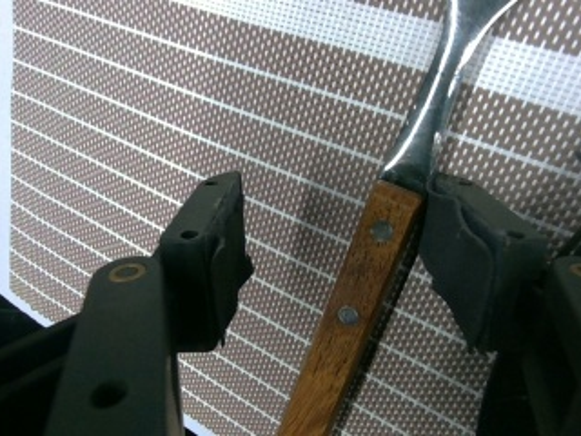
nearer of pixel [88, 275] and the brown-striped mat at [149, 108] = brown-striped mat at [149, 108]
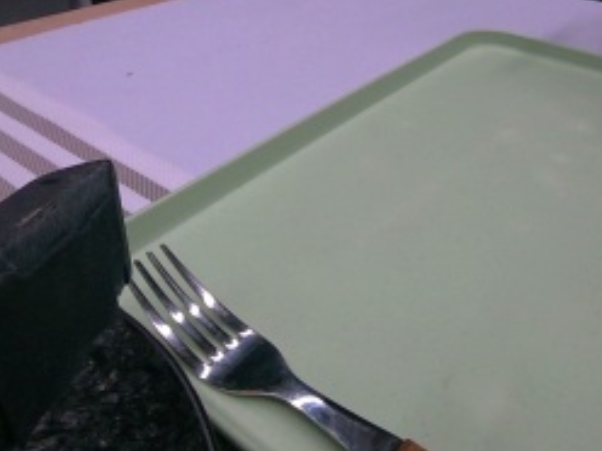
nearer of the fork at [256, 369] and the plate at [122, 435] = plate
